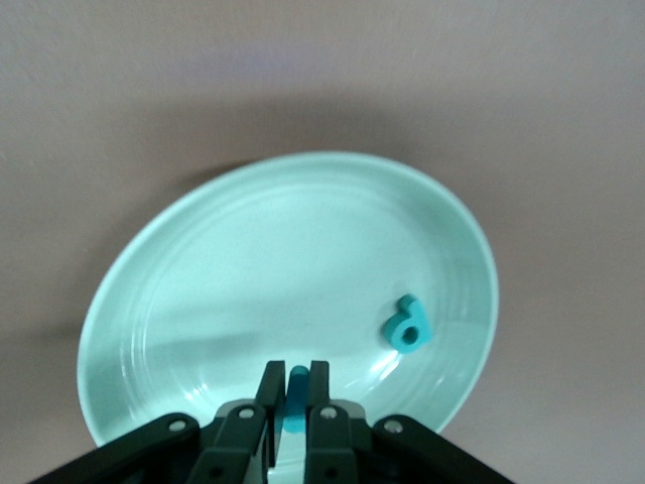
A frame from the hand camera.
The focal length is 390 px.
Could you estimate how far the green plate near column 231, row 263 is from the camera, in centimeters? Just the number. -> 17.7
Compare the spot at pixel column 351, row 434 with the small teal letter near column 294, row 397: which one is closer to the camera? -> spot at pixel column 351, row 434
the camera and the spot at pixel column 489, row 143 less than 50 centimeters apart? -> Yes
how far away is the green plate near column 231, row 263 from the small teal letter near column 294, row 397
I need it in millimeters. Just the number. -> 65
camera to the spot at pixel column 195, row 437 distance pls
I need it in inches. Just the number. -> 4.4
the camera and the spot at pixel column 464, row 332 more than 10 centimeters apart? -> Yes
